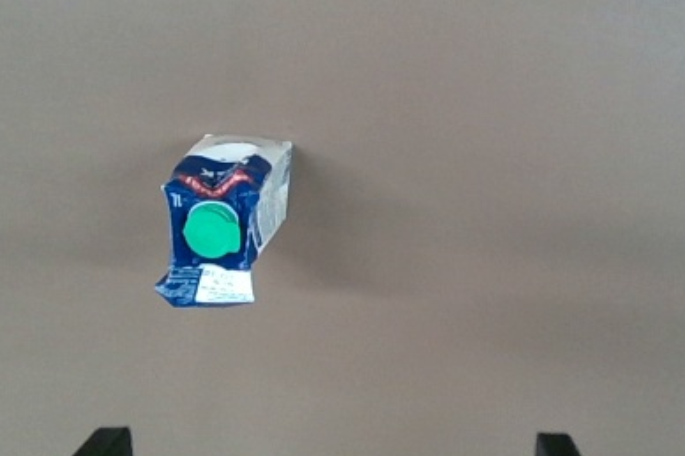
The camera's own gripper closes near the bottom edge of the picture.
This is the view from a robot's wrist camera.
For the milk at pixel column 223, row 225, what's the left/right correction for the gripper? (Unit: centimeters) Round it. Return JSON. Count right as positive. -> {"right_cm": -8}
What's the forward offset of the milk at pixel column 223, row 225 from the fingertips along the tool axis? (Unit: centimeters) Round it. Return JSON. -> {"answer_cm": 25}
